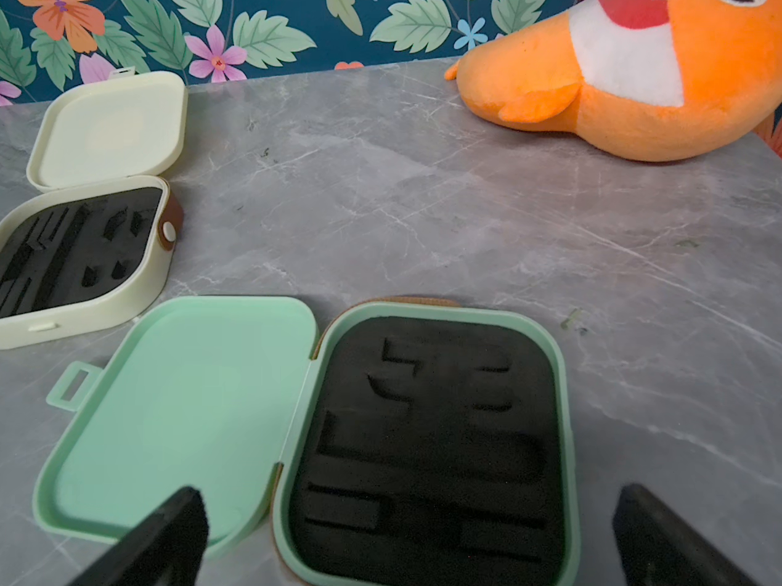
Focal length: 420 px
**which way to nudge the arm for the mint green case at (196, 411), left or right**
From what I can see, left.

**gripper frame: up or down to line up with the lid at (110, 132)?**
In gripper coordinates, the vertical direction toward the lid at (110, 132) is up.

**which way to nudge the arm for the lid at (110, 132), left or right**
From what I can see, left.

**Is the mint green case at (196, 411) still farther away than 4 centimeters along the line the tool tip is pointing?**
yes

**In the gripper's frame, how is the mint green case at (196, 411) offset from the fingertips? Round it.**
It's 9 centimeters left, 5 centimeters down and 9 centimeters forward in the gripper's frame.

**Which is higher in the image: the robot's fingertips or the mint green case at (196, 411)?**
In the image, the mint green case at (196, 411) appears higher than the robot's fingertips.

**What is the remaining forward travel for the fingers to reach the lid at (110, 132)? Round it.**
Looks like 26 centimeters.

